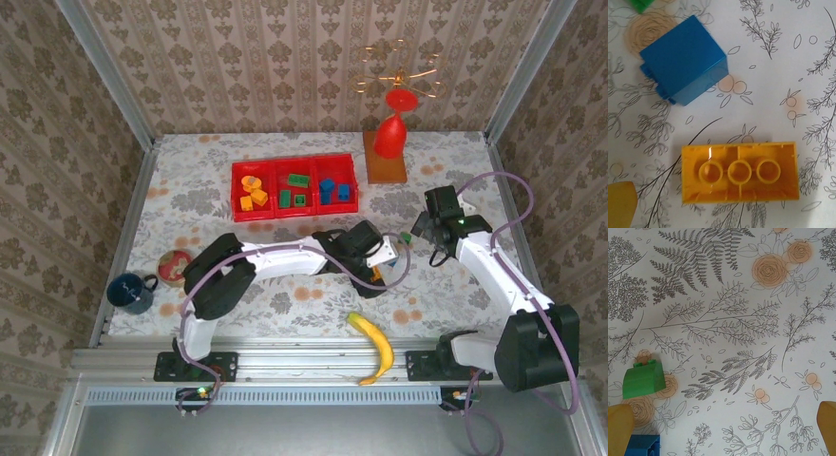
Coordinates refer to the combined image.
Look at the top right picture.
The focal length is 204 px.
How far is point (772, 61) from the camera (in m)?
0.142
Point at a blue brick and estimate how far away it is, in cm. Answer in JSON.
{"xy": [683, 59], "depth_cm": 11.0}
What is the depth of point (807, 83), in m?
0.139
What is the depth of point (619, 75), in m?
0.143
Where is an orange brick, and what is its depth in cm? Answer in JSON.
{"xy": [738, 170], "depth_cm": 11.8}
